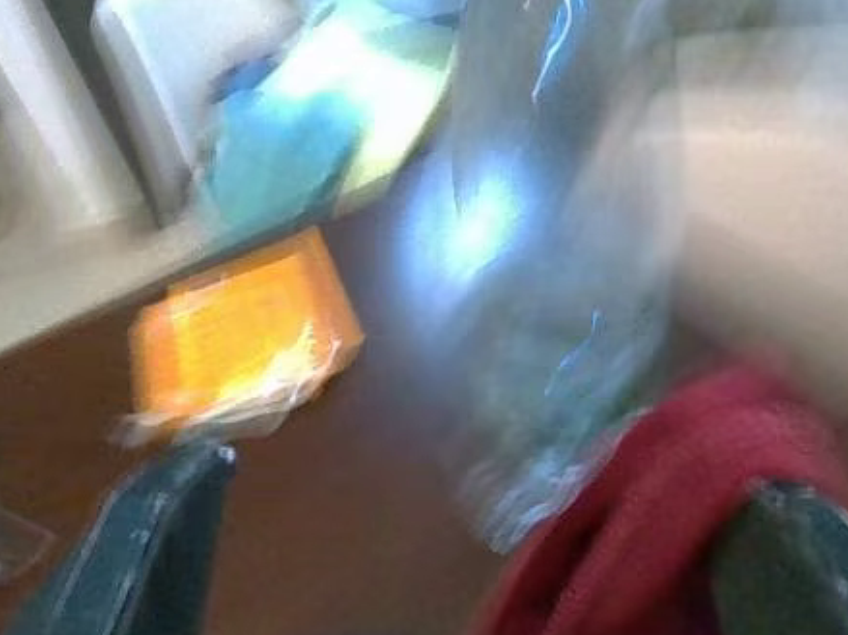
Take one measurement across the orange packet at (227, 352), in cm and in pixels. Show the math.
Real size ≈ 15.8 cm
Endpoints: (131, 393), (349, 303)
Apparent size = √((349 - 131)² + (393 - 303)²) = 236 px
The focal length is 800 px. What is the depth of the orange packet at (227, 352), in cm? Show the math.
Distance from the camera = focal length · real size / apparent size = 800 · 15.8 / 236 = 53.6 cm
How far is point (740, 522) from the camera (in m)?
0.091
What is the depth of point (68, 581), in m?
0.075
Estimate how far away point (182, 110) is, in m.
1.039
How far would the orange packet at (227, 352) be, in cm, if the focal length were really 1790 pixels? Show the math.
Distance from the camera = focal length · real size / apparent size = 1790 · 15.8 / 236 = 119.8 cm
